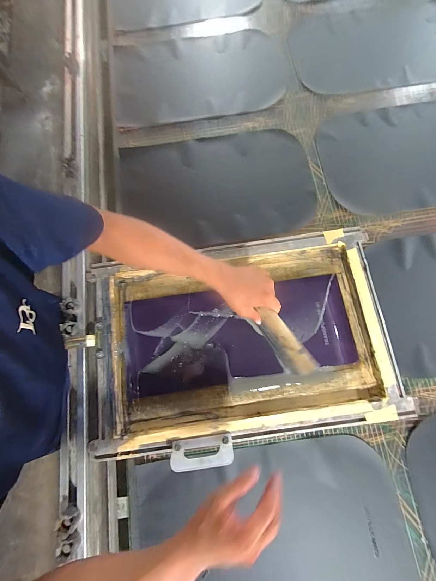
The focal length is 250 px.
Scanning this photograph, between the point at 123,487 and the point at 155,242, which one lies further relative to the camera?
the point at 123,487

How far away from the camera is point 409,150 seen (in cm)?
67.9

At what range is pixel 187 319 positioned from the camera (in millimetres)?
581

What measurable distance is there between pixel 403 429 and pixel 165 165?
0.847 meters

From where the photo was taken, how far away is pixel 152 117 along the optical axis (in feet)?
2.401

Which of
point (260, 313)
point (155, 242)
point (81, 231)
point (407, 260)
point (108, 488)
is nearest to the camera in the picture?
point (81, 231)

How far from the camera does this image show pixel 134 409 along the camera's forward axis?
1.761 feet

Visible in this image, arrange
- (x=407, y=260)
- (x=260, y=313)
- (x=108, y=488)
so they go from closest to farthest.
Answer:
(x=260, y=313)
(x=108, y=488)
(x=407, y=260)

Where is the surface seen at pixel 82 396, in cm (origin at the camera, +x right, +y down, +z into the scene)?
(-29.6, 23.3, 53.8)

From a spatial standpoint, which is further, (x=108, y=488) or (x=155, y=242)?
(x=108, y=488)

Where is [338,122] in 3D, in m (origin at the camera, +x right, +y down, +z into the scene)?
(0.343, -0.476, 0.698)

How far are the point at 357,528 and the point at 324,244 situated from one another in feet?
1.927

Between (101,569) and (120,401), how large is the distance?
0.264 m

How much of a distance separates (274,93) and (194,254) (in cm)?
66.0

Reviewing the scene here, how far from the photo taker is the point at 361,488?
1.635ft

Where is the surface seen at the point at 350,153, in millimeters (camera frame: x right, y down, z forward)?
(371, -384, 691)

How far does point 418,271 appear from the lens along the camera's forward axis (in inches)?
23.16

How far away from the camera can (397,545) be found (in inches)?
18.36

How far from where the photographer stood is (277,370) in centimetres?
54.8

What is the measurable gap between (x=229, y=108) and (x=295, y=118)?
7.67 inches

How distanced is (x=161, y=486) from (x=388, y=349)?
1.817 feet

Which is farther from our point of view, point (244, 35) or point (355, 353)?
point (244, 35)

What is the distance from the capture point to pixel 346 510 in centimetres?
48.9
